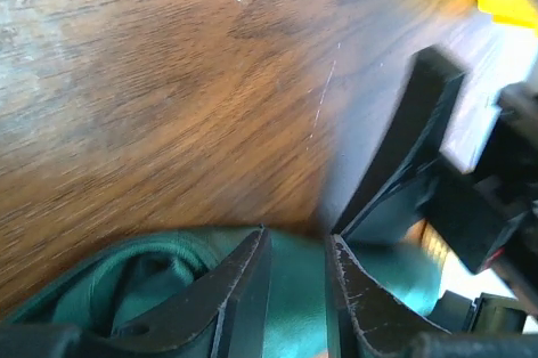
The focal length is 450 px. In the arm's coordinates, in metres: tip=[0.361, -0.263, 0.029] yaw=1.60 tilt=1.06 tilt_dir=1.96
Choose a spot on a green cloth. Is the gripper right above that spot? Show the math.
Green cloth: at (137, 273)
Spot straight below the gripper: (248, 223)
Error right in the image ~ -0.049 m
Error up in the image ~ 0.018 m (measured parallel to the ground, though from here the point appears below the landing spot)
Image right, in the arm's axes = (cos(yaw), sin(yaw)) = (cos(1.60), sin(1.60)) = (-0.029, 1.000)
Image up, in the arm's axes = (-sin(yaw), cos(yaw)) = (-1.000, -0.029)
Move = error right * image right + error up * image up = -0.049 * (-0.029, 1.000) + 0.018 * (-1.000, -0.029) = (-0.017, -0.050) m
Goal = tip + move = (0.361, -0.263) + (-0.017, -0.050) = (0.344, -0.313) m
Distance to move = sqrt((-0.017)**2 + (-0.050)**2) = 0.053 m
Lined up (within 0.02 m)? 0.053 >= 0.02, so no
